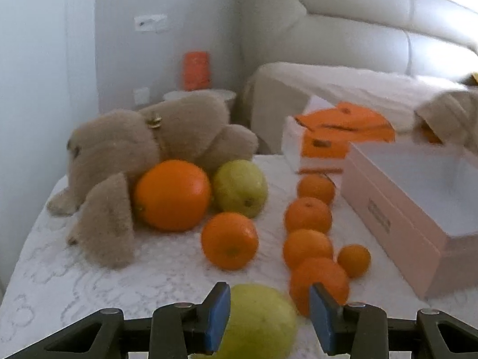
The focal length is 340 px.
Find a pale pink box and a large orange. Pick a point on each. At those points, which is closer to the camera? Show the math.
Pale pink box: at (454, 223), depth ≈ 37.3 cm
Large orange: at (171, 197), depth ≈ 30.0 cm
Depths: 30.0 < 37.3
Answer: large orange
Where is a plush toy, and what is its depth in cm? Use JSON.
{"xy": [111, 151], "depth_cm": 29.9}
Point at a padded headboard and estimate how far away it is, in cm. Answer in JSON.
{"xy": [305, 11], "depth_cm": 140.6}
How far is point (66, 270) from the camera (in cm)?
26.1
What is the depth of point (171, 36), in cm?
144.8
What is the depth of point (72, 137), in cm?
30.5
